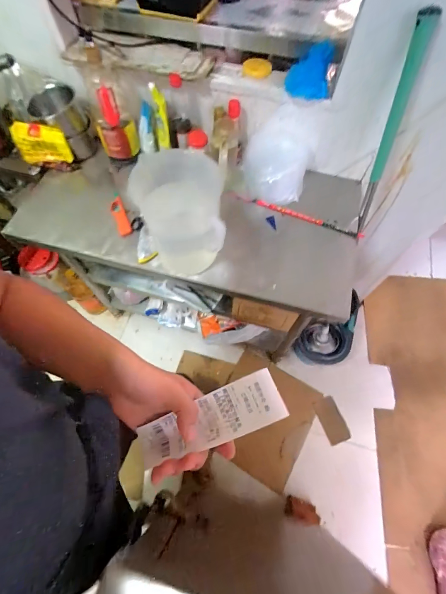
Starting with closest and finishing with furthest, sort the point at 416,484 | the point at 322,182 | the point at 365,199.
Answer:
the point at 365,199, the point at 322,182, the point at 416,484

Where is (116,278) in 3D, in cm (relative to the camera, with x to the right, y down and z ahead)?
(-41.9, -7.1, 113.2)

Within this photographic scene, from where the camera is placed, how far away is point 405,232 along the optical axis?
1.040 metres

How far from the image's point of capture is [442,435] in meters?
1.312

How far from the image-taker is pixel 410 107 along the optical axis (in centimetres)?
73.7

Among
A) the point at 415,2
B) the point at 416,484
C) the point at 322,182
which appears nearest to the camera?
the point at 415,2

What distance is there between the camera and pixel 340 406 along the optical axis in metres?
1.421

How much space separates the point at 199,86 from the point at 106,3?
36.9 cm

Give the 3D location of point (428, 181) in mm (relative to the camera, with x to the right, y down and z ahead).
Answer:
(639, -359, 894)

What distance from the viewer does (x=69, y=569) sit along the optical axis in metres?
0.355

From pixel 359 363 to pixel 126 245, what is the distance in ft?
4.169

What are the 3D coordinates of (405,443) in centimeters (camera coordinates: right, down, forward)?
(85.3, 68.7, 134.7)

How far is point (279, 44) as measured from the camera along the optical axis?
80.3 centimetres

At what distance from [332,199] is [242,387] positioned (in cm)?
89.8

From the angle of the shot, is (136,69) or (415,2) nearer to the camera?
(415,2)

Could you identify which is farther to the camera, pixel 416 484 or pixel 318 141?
pixel 416 484

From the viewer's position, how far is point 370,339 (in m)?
1.523

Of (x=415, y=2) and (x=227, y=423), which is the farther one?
(x=415, y=2)

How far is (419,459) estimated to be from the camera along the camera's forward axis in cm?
130.7

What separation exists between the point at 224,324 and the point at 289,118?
80.1 centimetres

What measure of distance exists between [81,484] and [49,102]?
998 mm

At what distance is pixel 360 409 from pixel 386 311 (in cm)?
52.6

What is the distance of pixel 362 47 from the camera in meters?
0.668
